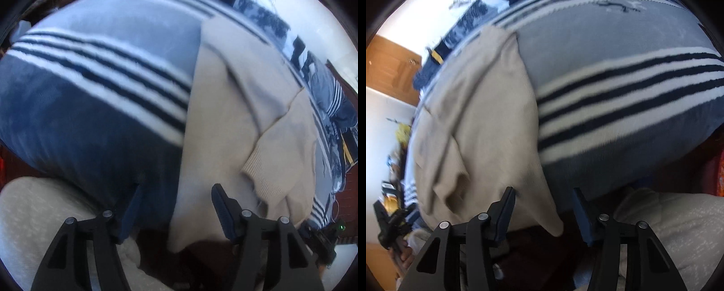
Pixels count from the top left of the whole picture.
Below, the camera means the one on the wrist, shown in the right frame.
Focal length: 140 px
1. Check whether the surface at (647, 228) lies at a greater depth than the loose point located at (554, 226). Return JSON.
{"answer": false}
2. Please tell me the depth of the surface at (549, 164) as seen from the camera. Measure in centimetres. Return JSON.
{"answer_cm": 12.4}
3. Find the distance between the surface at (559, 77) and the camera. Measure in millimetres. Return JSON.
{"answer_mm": 135}
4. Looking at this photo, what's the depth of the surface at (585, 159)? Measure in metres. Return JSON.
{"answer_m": 0.111}
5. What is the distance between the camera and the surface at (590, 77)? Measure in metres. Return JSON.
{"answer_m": 0.119}
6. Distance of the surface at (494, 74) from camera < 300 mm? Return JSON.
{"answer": true}
